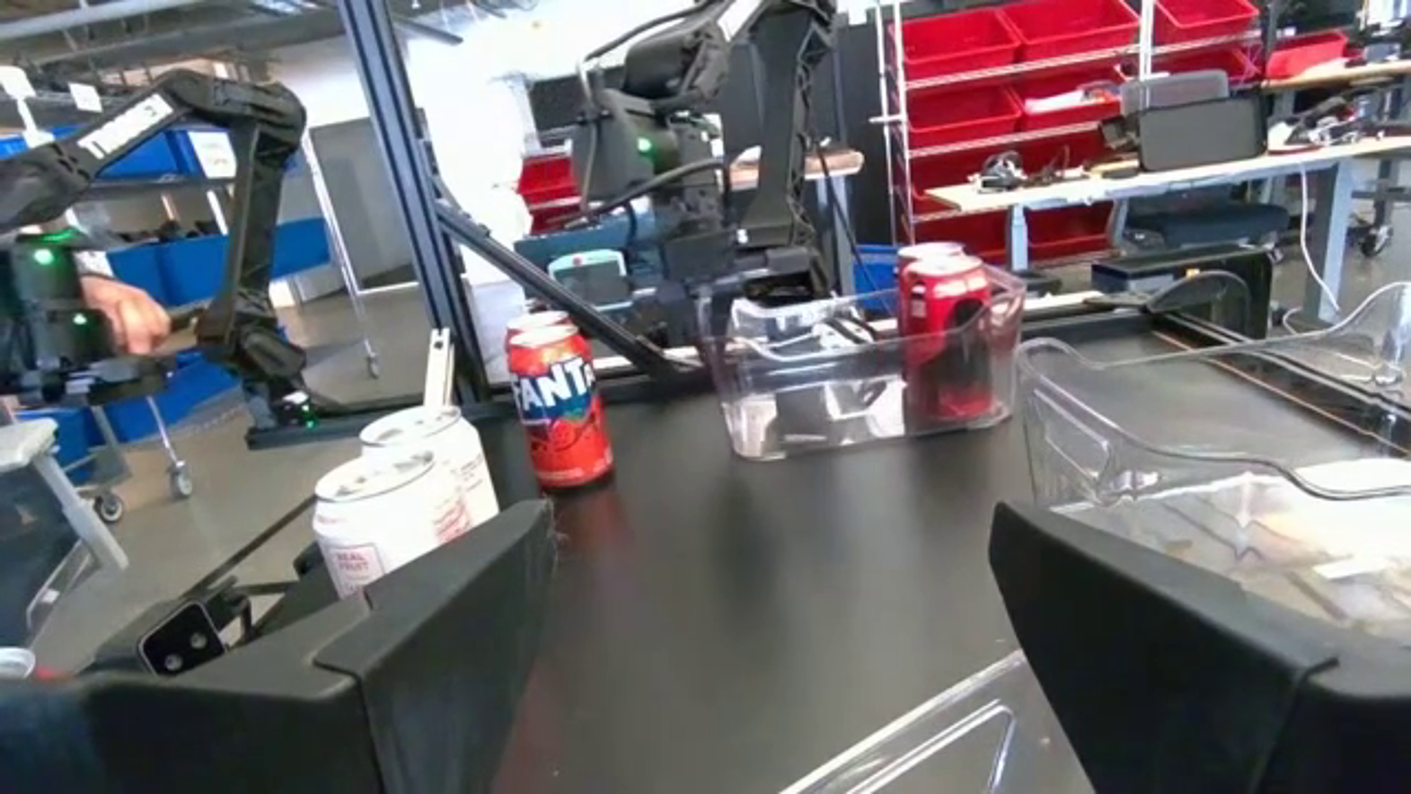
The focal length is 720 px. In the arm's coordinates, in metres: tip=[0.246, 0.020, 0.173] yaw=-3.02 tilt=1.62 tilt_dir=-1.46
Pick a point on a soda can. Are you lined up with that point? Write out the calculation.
Soda can: pixel (389, 510)
Where the gripper would land, going straight down: below the image
Error right in the image ~ -0.166 m
Error up in the image ~ 0.186 m
Image right, in the arm's axes = (cos(yaw), sin(yaw)) = (cos(-3.02), sin(-3.02)) = (-0.993, -0.121)
Image up, in the arm's axes = (-sin(yaw), cos(yaw)) = (0.121, -0.993)
Move = error right * image right + error up * image up = -0.166 * (-0.993, -0.121) + 0.186 * (0.121, -0.993) = (0.187, -0.165) m
New position = tip + move = (0.246, 0.020) + (0.187, -0.165) = (0.433, -0.145) m
Length of the move = sqrt(0.187**2 + (-0.165)**2) = 0.249 m
Lined up (within 0.02 m)? 0.249 >= 0.02, so no
